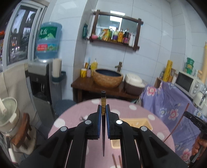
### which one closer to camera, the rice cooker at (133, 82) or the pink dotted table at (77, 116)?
The pink dotted table.

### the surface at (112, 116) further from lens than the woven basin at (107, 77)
No.

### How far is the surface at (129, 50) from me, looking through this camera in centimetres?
~106.5cm.

